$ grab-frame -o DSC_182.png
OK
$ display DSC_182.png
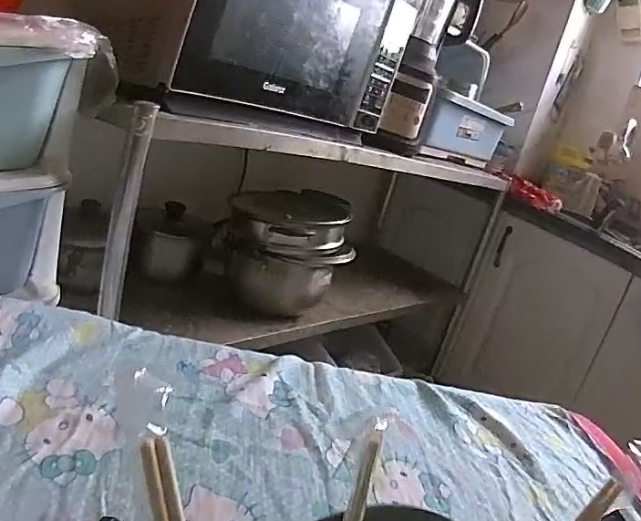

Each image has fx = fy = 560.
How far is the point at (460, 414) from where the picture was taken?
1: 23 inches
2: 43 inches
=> 1
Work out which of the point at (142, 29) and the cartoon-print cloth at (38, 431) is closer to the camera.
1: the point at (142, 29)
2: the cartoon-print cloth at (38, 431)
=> 2
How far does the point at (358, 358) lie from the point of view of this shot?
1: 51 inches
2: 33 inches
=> 1
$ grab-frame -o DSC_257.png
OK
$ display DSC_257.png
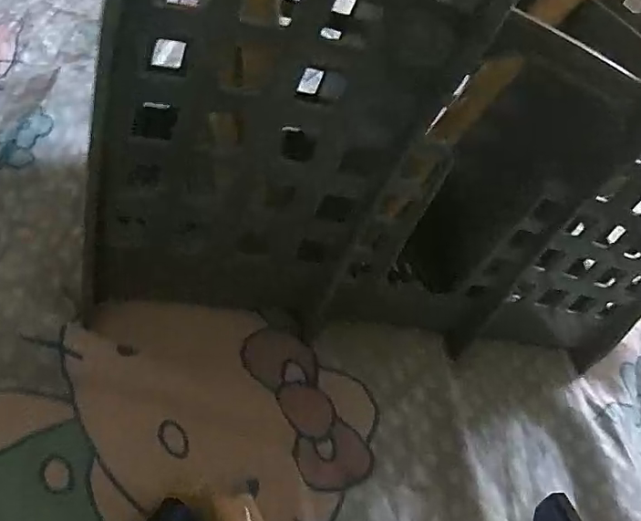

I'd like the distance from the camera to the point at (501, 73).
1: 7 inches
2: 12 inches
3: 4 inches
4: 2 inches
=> 3
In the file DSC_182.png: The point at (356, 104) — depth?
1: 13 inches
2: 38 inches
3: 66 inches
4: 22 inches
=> 2
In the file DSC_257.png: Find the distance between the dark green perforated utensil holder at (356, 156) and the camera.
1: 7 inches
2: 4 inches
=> 2
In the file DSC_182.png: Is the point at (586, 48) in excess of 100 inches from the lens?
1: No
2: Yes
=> 1
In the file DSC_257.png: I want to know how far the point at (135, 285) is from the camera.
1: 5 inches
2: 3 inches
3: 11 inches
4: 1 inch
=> 1
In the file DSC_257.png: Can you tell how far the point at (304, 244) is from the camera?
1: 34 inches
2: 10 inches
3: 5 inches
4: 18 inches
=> 3
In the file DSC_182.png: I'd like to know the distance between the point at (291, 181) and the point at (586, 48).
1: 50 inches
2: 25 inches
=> 1
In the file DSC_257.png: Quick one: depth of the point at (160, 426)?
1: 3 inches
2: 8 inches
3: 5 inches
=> 3
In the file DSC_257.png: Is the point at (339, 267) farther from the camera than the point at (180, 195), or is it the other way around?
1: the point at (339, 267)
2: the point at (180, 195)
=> 1
